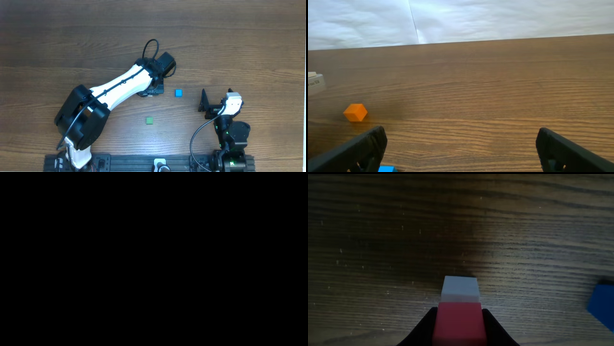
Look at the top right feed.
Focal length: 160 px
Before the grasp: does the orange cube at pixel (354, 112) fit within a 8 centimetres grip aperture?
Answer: Yes
